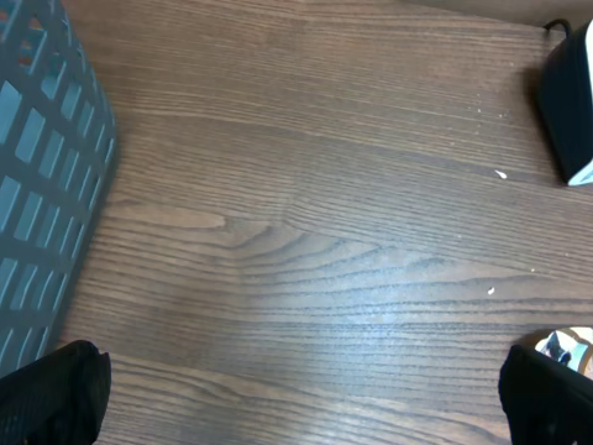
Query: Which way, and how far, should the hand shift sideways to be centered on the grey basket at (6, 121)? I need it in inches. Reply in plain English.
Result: The lateral offset of the grey basket at (6, 121) from the gripper fingertips is 5.1 inches to the left.
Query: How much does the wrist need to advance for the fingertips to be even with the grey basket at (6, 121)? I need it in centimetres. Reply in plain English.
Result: Ignoring sideways offset, the grey basket at (6, 121) is ahead of the fingertips along the gripper's axis by 10.9 centimetres.
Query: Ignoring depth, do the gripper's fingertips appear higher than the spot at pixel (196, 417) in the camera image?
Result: Yes.
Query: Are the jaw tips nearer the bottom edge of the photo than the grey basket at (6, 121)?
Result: Yes.
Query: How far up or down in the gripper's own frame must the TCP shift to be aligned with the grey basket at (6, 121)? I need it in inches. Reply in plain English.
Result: The TCP, moving up or down in the gripper's own frame to center on the grey basket at (6, 121), needs to go 1.4 inches up.
